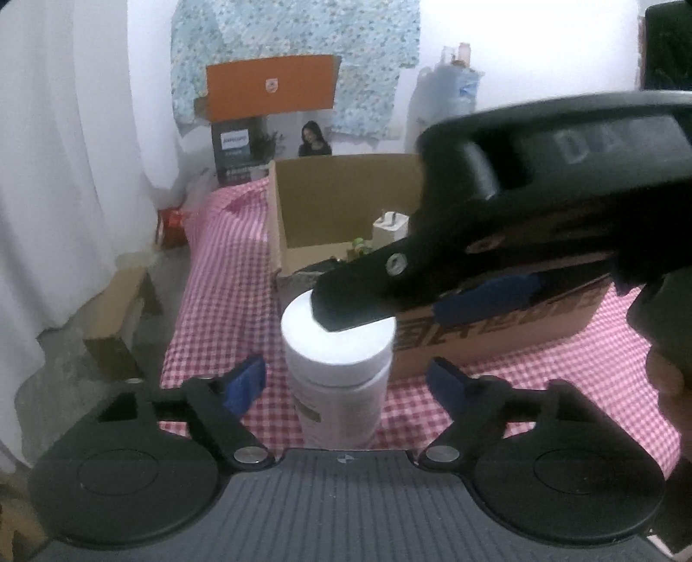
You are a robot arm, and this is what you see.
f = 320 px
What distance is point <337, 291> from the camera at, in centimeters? 10.1cm, roughly.
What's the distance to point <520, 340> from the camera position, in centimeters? I'd estimate 25.8cm.
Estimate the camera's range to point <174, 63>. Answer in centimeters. Around 127.7cm.
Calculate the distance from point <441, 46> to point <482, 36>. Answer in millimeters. It comes to 314mm.
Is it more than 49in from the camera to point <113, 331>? No
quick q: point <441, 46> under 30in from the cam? No
